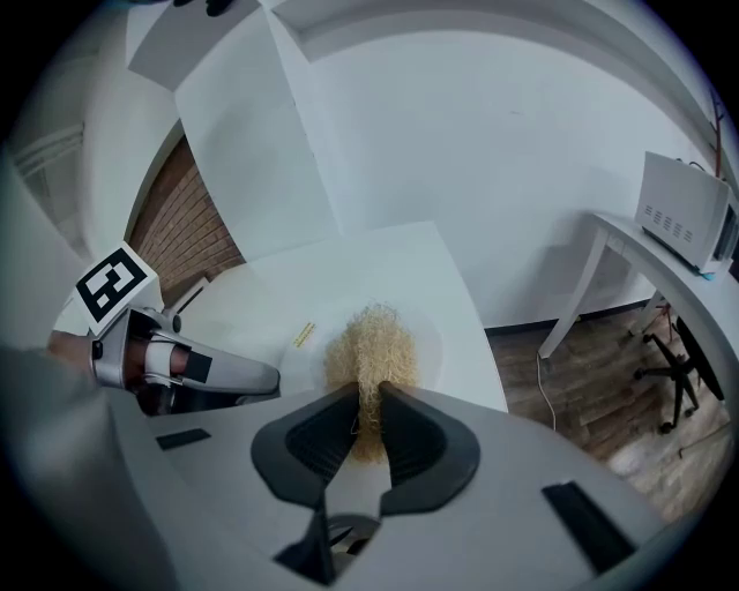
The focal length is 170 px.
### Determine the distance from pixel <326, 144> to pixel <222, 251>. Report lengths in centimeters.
Approximately 74.8 cm

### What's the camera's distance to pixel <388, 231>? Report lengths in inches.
Approximately 14.6 in

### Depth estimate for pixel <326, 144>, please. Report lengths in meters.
Approximately 0.353 m

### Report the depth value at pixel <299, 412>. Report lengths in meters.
Approximately 0.061 m

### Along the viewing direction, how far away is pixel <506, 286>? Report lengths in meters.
Approximately 0.619 m

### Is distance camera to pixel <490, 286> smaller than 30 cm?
No

